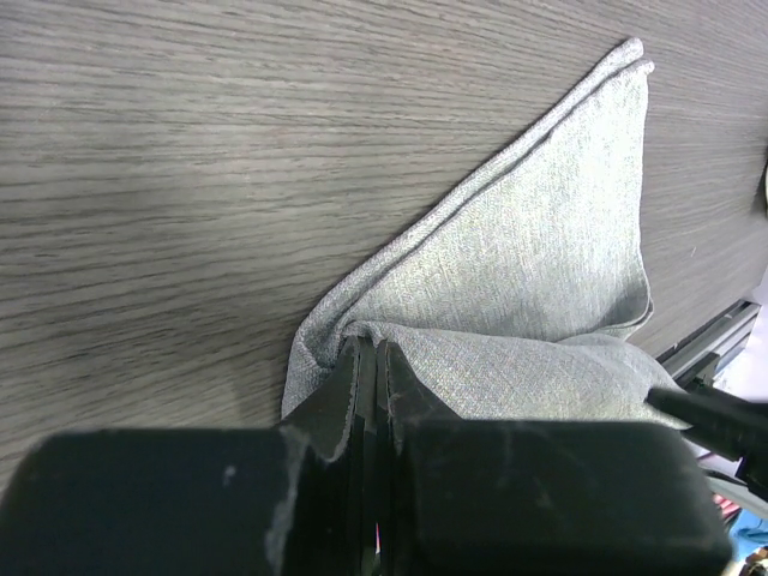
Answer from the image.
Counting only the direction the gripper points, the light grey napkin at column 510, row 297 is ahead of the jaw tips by 4.9 centimeters.
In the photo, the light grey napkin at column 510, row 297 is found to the right of the gripper.
